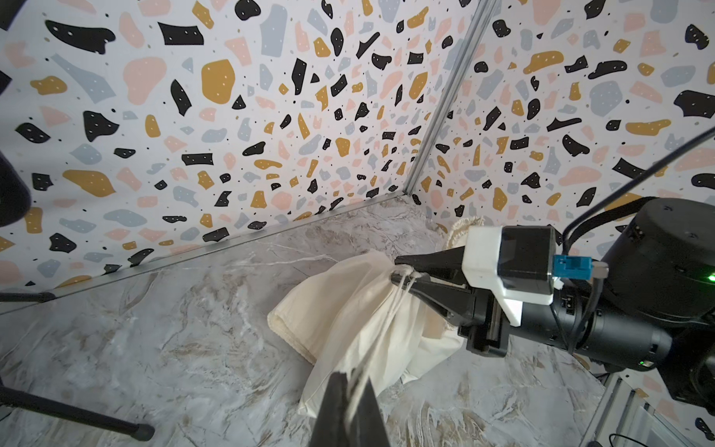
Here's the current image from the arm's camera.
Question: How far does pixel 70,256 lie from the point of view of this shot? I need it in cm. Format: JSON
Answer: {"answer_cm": 43.7}

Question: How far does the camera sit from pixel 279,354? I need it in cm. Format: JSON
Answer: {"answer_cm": 47.2}

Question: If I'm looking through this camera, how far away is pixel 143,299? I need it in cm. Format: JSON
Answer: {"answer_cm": 47.2}

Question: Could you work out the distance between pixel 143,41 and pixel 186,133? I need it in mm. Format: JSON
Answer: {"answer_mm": 126}

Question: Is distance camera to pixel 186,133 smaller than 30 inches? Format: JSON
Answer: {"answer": true}

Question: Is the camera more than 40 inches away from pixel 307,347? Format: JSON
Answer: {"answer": false}

